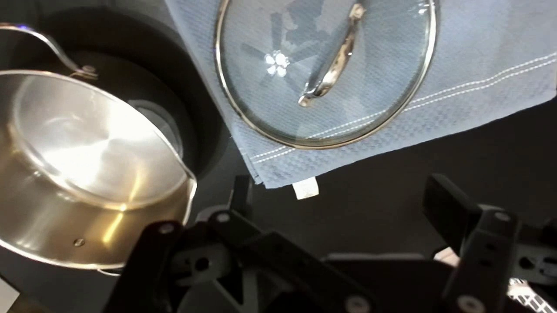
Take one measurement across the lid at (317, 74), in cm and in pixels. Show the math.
Real size ≈ 24.7 cm
Opposite edges: (219, 74), (424, 74)
Size in pixels = 424 - 219 = 205 px
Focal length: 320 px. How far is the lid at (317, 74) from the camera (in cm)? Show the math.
Depth = focal length · real size / size in pixels = 320 · 24.7 / 205 = 38.6 cm
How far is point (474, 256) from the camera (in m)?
0.088
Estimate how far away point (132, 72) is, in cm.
35.7
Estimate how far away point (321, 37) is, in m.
0.365
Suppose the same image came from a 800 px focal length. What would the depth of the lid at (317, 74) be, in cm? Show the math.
Depth = focal length · real size / size in pixels = 800 · 24.7 / 205 = 96.4 cm
